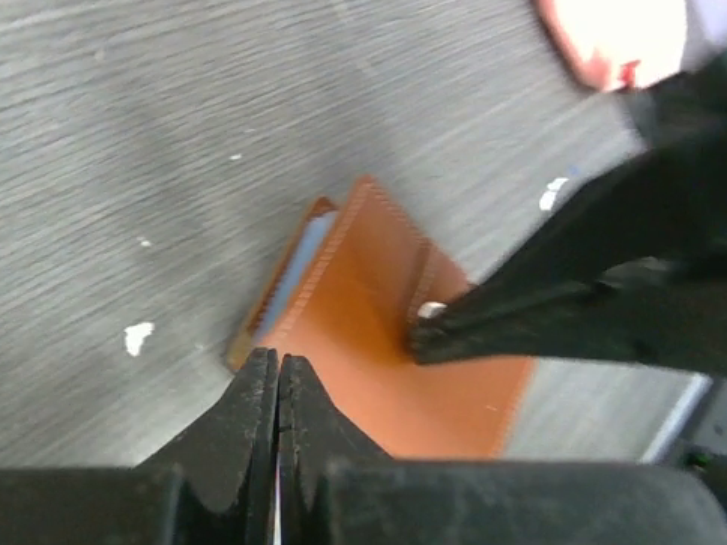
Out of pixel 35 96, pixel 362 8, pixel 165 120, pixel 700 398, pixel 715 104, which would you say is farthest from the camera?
pixel 700 398

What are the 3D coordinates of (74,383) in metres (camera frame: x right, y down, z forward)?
(-0.076, 0.029, 0.162)

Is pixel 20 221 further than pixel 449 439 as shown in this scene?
No

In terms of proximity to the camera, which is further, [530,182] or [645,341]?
[530,182]

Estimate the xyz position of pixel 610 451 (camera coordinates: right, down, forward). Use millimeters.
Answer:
(123, 91, 341)

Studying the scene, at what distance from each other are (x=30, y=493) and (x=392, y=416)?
0.18 m

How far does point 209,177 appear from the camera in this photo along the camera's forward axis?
200 mm

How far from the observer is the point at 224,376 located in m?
0.19

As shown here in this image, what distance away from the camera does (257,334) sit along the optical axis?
0.20 meters

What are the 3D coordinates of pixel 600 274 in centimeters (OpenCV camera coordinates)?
(5.3, 0.0, 15.3)

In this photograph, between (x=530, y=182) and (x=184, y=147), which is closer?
(x=184, y=147)

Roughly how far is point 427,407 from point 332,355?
42 millimetres

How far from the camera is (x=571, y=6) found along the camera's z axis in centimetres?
35.2

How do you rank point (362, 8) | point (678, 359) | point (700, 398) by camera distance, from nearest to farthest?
point (678, 359) → point (362, 8) → point (700, 398)

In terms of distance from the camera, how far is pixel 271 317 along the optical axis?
206 millimetres

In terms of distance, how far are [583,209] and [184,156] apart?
0.376ft

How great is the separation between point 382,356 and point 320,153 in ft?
0.25

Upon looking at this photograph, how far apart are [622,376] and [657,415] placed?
1.62 inches

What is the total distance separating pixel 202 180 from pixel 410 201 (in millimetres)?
95

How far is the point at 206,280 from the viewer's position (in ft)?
0.64

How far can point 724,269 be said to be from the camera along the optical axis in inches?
4.96

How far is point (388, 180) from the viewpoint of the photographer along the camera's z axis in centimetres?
25.7

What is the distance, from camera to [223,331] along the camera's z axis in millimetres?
196
